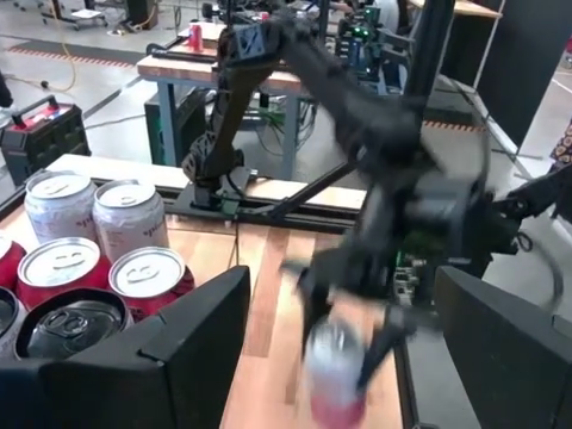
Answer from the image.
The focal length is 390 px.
For this image, determine the depth of the spot at (554, 260).

82.3 in

Camera-to-spot at (143, 277) range?

11.6 in

What's the depth of the spot at (97, 194) in this frame?

15.1 in

Estimate how far from the lens the spot at (547, 232) is.

92.0 in

Find the depth of the spot at (263, 358).

21.5 in

How far off is the spot at (322, 91) from whoever took this picture?

16.5 in

What distance separates the spot at (125, 135) from the camera?

117.1 in

how far is it the spot at (263, 358) to the spot at (125, 135)

110.6 in

